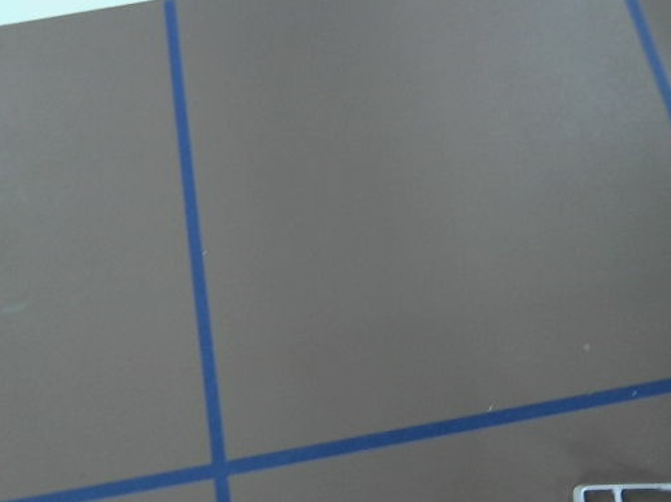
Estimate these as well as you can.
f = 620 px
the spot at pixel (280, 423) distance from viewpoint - 44.3cm
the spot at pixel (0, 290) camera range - 47.0cm
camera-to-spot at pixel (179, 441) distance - 43.9cm
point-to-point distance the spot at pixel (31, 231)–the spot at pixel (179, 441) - 20.3cm
